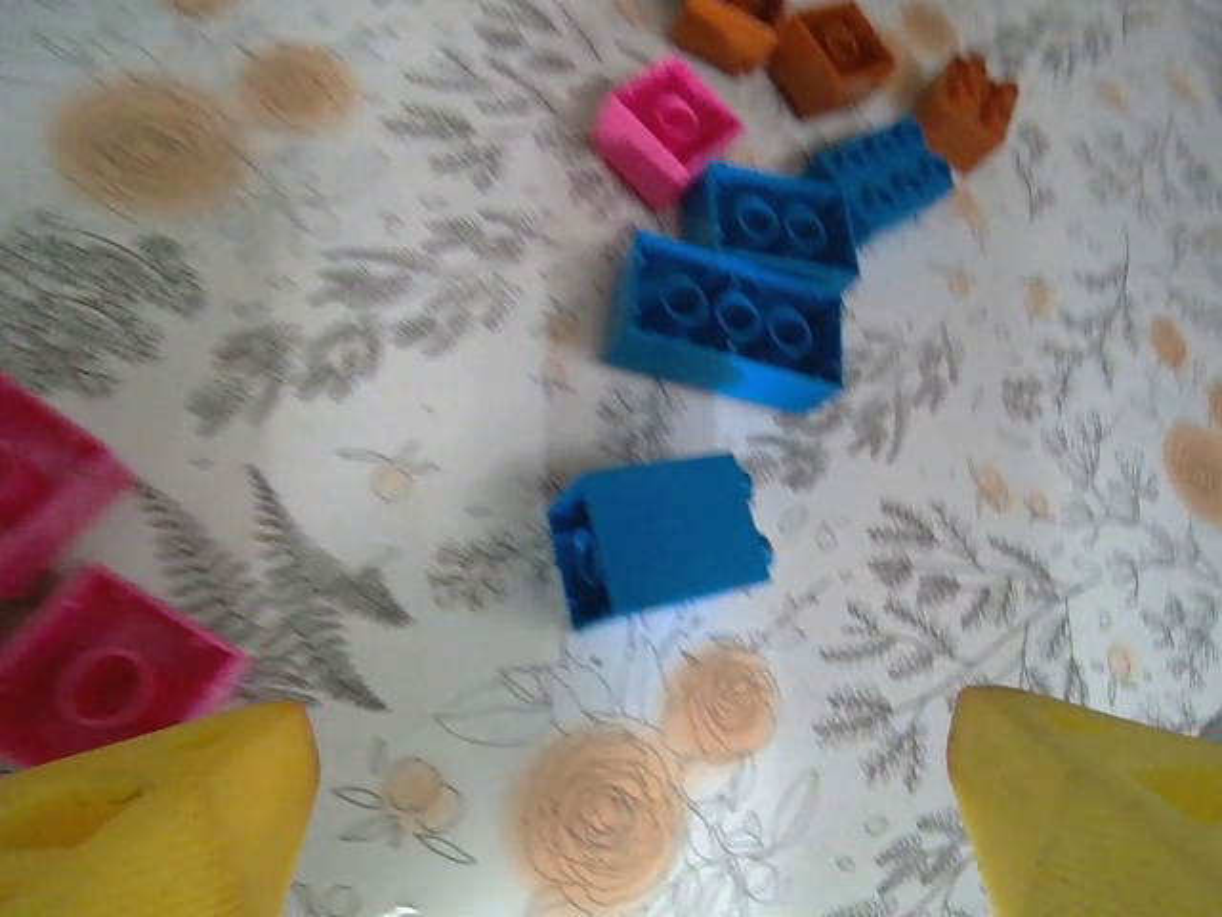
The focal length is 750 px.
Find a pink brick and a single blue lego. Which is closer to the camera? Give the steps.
Pink brick: at (665, 125), depth ≈ 21.3 cm
Single blue lego: at (659, 539), depth ≈ 15.9 cm
Comparison: 15.9 < 21.3
Answer: single blue lego
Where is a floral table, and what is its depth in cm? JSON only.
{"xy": [382, 287], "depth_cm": 19.2}
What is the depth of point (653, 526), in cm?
16.0
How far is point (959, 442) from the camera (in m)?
0.241
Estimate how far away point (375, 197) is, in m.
0.199
